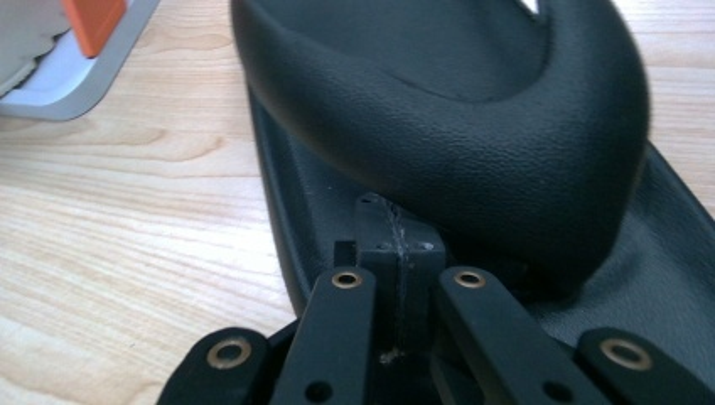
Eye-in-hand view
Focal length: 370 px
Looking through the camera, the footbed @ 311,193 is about 5 inches away.
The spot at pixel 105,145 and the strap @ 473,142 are 7 inches apart.
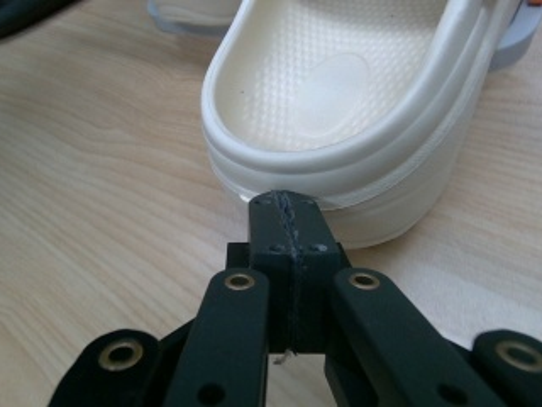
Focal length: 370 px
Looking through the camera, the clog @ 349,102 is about 5 inches away.
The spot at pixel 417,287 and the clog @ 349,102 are 3 inches apart.
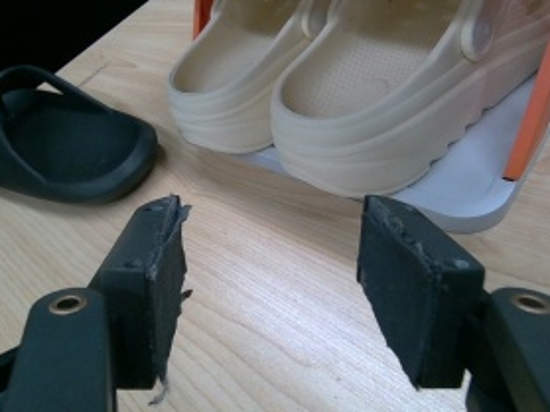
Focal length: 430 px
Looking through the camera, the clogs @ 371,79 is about 10 inches away.
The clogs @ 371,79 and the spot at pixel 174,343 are 7 inches apart.
